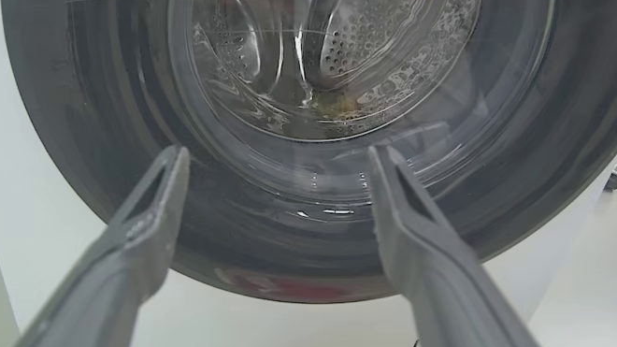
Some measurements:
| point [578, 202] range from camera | 19.3 in |
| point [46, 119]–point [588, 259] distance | 41.4 in |
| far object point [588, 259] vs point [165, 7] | Point [588, 259] |
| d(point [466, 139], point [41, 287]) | 16.6 in |
